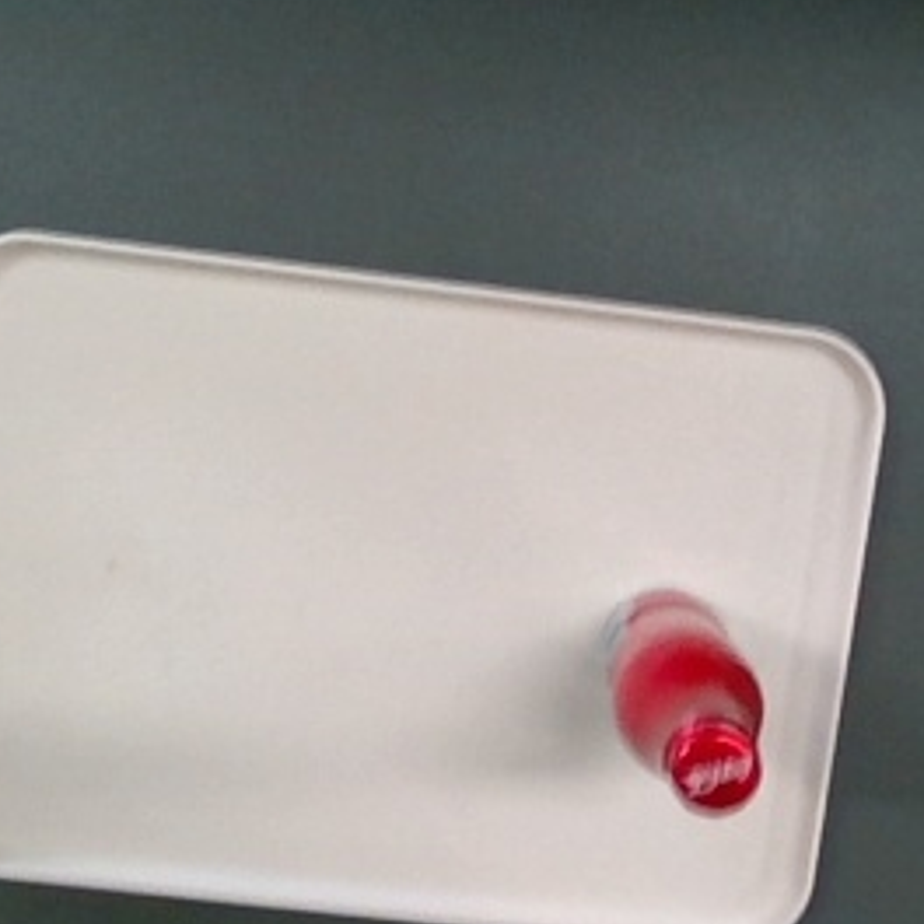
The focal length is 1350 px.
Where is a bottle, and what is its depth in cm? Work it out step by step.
Position in the image: (687, 694)
Opposite edges: (628, 740), (743, 666)
Apparent size = sqrt((743 - 628)^2 + (740 - 666)^2) = 137 px
Physical size: about 4.7 cm
Depth = focal length * physical size / apparent size = 1350 * 4.7 / 137 = 46.3 cm
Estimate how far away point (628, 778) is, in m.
0.58
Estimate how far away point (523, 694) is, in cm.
57.0
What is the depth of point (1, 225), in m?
0.53
